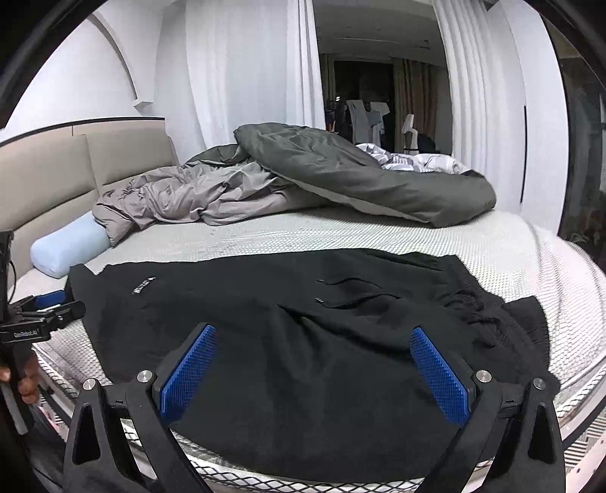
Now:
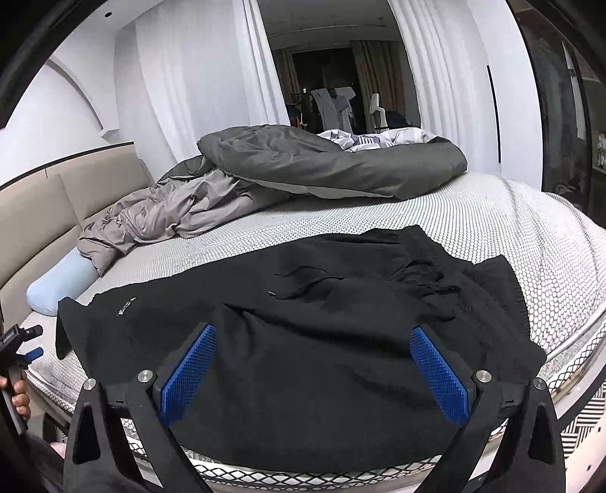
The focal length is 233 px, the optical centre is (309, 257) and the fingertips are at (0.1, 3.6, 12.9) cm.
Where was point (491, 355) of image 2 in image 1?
[522, 381]
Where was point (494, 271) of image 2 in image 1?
[527, 309]
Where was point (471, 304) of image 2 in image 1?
[508, 336]
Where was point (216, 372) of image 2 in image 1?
[263, 373]
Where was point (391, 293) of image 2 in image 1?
[446, 317]
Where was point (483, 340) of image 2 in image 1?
[516, 368]
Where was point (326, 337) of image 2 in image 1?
[384, 350]
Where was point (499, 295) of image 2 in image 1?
[530, 331]
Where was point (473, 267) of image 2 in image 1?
[508, 303]
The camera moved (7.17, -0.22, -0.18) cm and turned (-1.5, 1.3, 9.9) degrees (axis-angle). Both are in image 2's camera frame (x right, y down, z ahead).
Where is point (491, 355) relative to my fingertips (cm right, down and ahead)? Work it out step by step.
Same point in image 1: (522, 381)
Lens distortion: too large to triangulate
Depth by eye ≈ 13.9 cm
Right of the camera ≈ 15.5 cm
Down from the camera ≈ 8.3 cm
From the fingertips = (right, down, depth) − fingertips = (15.5, 8.3, 13.9) − (0.1, 3.6, 12.9) = (15.4, 4.7, 1.0) cm
Would the fingertips close on that exact spot? no
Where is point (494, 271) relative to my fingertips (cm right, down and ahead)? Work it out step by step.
Same point in image 1: (527, 309)
Lens distortion: too large to triangulate
Depth by eye ≈ 20.1 cm
Right of the camera ≈ 21.0 cm
Down from the camera ≈ 1.6 cm
From the fingertips = (right, down, depth) − fingertips = (21.0, 1.6, 20.1) − (0.1, 3.6, 12.9) = (20.9, -2.0, 7.2) cm
Would the fingertips close on that exact spot? no
